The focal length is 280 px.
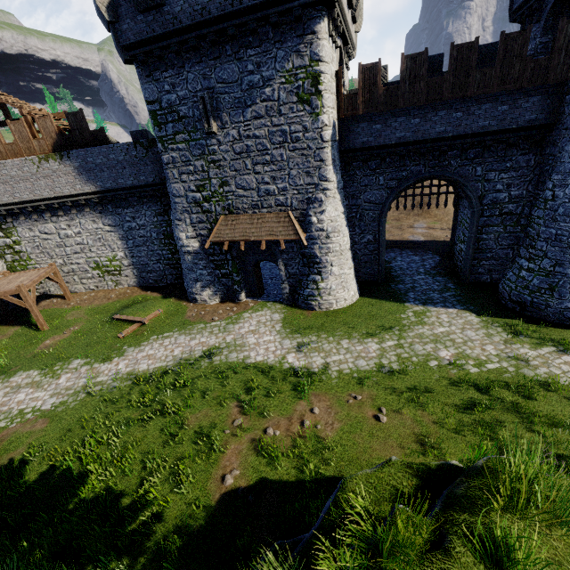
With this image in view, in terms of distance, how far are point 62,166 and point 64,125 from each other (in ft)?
11.4

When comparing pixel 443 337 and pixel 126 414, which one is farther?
pixel 443 337

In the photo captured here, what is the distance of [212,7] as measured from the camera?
12.2 m

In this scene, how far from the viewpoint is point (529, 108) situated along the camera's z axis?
13156 millimetres

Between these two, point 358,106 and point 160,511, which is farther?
point 358,106

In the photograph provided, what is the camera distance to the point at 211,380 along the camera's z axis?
1282 cm

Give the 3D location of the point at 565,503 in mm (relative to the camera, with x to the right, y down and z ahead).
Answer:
(4085, 3189, 4156)

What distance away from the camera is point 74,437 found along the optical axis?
11.0 metres

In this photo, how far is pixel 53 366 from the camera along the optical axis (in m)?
15.1

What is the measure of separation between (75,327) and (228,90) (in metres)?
17.2

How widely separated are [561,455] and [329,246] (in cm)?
1152

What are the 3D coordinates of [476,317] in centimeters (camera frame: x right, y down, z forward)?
(974, 166, 1452)

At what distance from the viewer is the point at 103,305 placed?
69.5 feet

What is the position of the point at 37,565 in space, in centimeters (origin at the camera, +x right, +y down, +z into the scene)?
(-617, 701, 711)

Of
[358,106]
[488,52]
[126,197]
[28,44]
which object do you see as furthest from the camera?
[28,44]

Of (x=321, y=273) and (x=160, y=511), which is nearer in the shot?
(x=160, y=511)

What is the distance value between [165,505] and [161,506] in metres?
0.20

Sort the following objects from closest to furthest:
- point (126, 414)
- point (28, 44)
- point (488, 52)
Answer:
point (126, 414), point (488, 52), point (28, 44)

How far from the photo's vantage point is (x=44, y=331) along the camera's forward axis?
60.5 ft

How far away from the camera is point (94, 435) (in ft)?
35.0

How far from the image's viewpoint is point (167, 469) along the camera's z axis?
9266mm

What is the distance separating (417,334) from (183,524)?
11811 mm

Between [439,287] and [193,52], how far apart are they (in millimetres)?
18397
